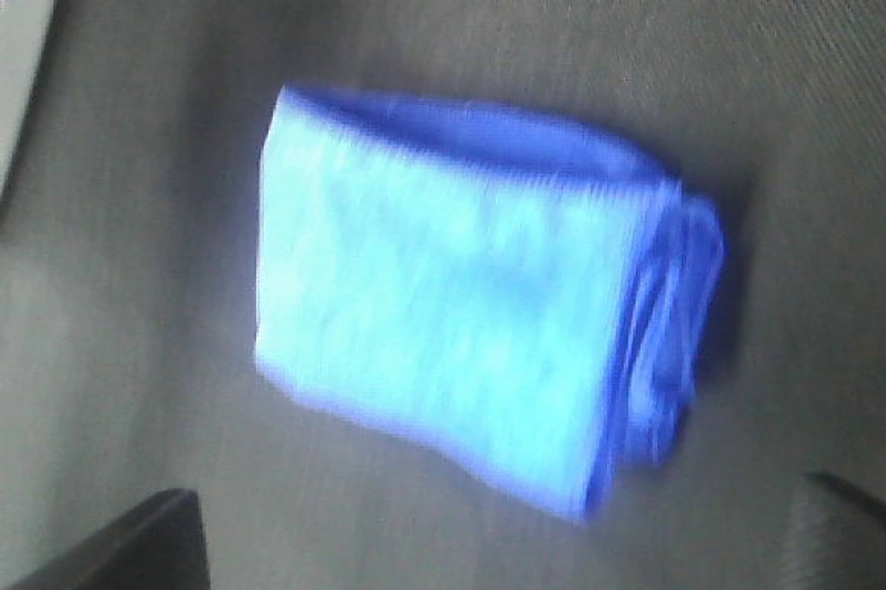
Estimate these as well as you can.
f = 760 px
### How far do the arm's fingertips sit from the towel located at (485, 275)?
14.1 centimetres

